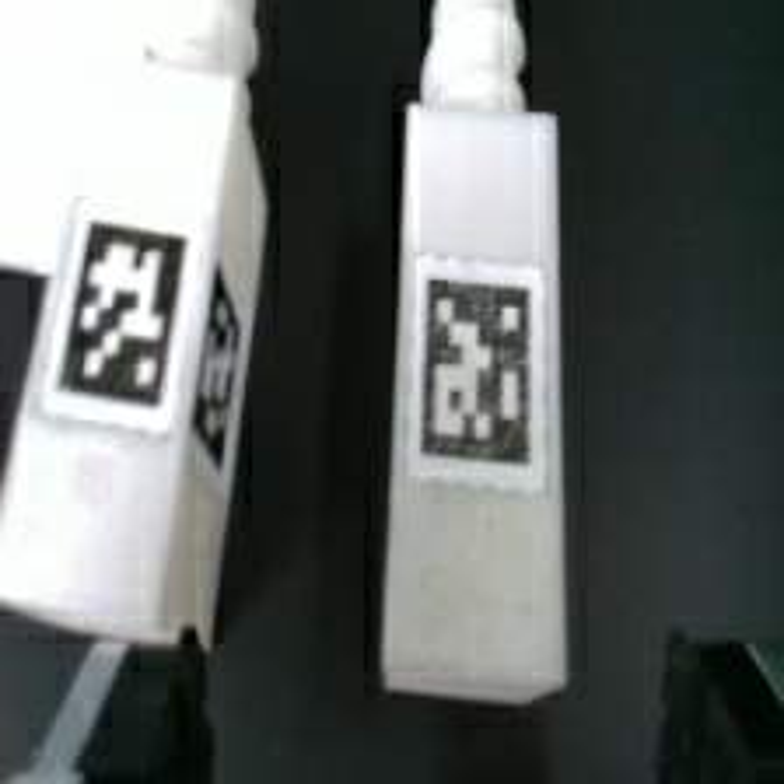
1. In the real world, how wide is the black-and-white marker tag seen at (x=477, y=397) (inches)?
0.9 in
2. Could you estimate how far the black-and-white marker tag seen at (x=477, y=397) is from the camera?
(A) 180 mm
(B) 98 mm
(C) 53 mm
B
